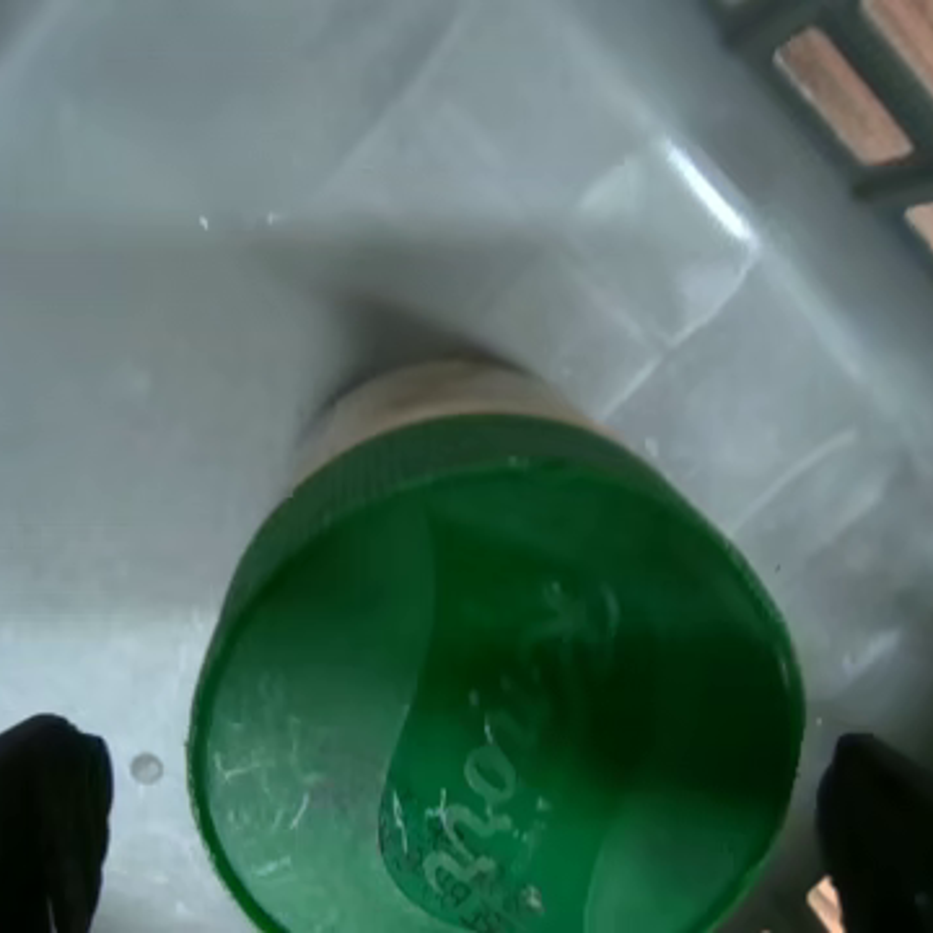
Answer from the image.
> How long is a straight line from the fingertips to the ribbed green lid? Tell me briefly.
I'd put it at 1.1 cm.
